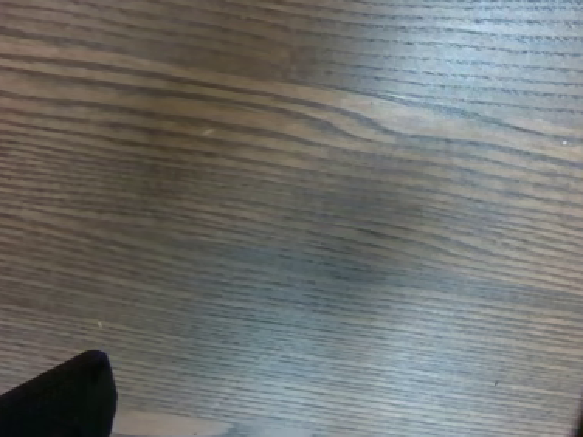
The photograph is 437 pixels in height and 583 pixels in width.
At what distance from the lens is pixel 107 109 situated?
8.41 inches

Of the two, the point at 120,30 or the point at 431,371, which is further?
the point at 431,371

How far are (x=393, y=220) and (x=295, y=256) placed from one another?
45 millimetres

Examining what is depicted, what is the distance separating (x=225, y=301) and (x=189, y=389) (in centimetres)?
5.0

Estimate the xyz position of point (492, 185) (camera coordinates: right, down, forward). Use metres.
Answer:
(0.085, -0.014, 0.202)

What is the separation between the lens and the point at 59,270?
238mm

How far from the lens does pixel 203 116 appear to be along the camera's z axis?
20.9 cm

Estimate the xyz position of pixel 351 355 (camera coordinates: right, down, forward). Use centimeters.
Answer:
(2.8, 6.3, 23.3)

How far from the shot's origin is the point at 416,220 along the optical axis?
21.1cm

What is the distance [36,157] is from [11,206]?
0.083 feet

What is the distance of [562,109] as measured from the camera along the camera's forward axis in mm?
189

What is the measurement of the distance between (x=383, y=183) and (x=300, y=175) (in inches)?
1.38

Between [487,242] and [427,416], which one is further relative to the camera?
[427,416]

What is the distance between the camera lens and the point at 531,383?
0.744 ft

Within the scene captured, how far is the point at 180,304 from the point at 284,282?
0.156 ft

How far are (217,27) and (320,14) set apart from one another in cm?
4.0

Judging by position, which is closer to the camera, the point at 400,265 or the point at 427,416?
the point at 400,265

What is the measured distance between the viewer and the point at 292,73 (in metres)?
0.20

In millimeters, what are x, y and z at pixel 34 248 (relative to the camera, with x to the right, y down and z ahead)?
(-108, 13, 236)

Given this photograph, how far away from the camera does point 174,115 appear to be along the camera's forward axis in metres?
0.21

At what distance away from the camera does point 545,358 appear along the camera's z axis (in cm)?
22.2
